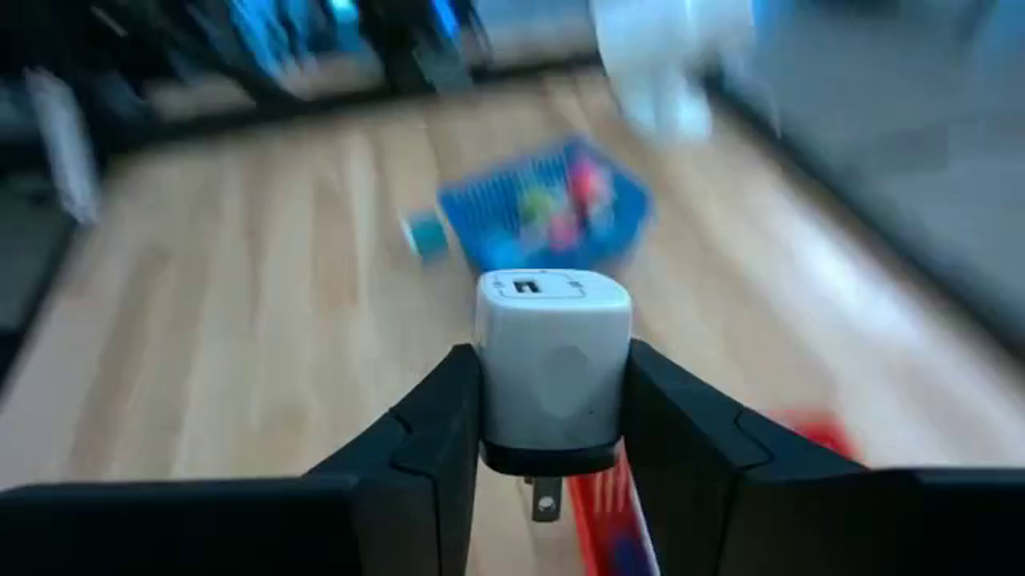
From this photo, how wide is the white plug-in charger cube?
Around 1.0 in across.
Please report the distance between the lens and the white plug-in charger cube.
Around 3.7 in.
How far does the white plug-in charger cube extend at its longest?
I'd guess 1.6 in.
